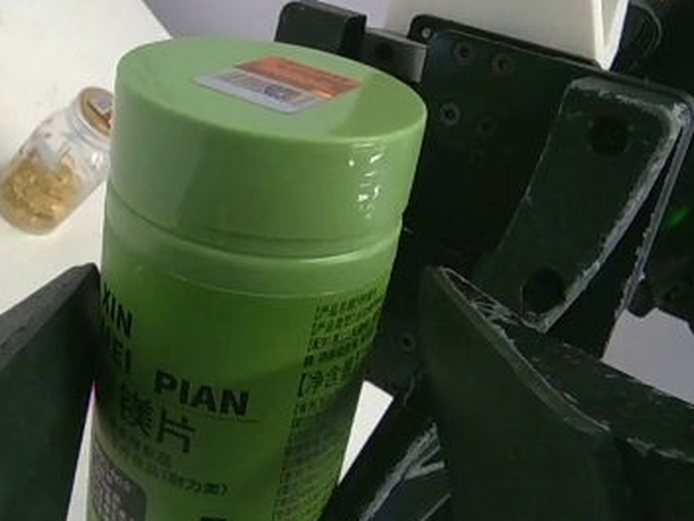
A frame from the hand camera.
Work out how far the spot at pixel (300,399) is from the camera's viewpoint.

Estimated at 120 mm.

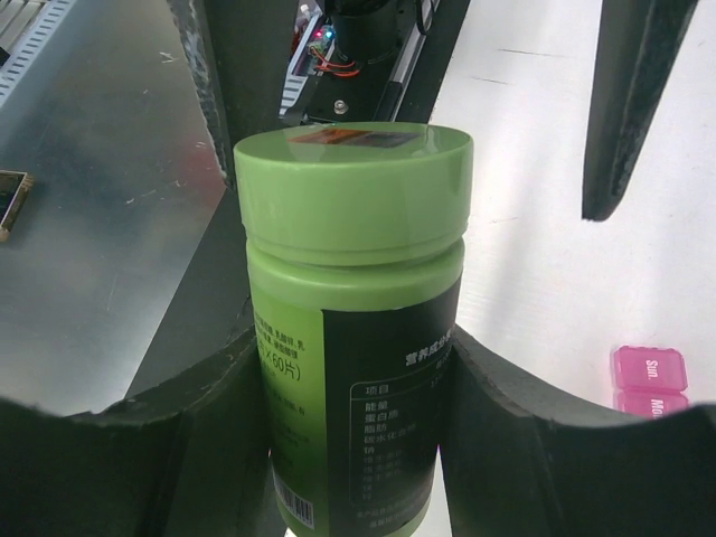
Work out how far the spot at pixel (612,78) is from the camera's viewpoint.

Estimated at 82 mm.

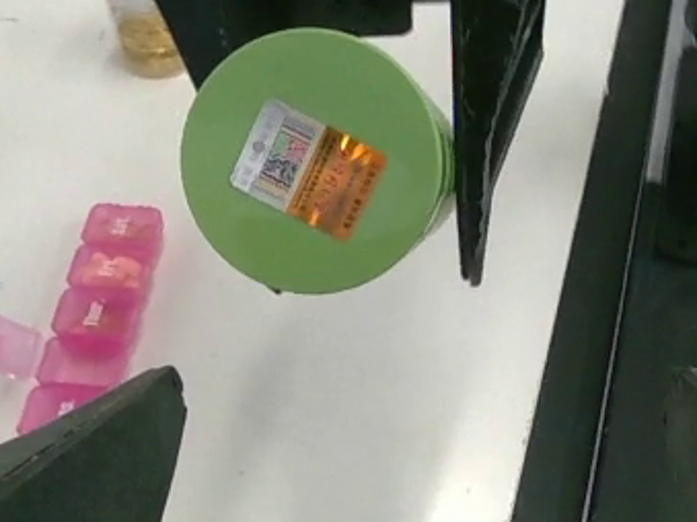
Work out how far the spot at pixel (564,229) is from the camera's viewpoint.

Estimated at 486 mm.

